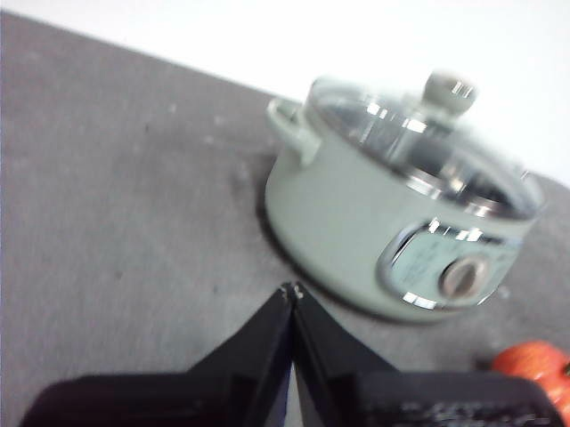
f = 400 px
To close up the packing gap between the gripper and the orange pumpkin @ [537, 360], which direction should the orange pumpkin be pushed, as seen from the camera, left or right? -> left
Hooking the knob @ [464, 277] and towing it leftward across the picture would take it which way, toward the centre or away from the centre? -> toward the centre
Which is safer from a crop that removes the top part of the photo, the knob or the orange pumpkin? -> the orange pumpkin
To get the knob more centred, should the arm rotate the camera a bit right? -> yes
